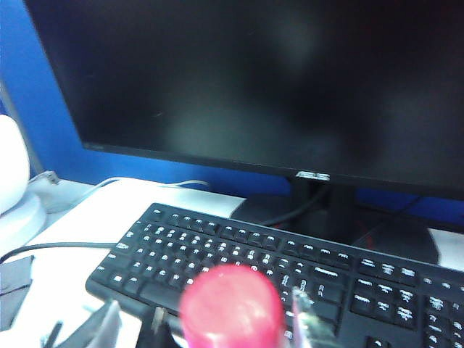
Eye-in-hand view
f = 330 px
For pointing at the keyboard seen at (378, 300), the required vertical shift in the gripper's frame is down.
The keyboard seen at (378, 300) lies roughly 0.287 metres from the fingertips.
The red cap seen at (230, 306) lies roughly 0.008 metres from the fingertips.
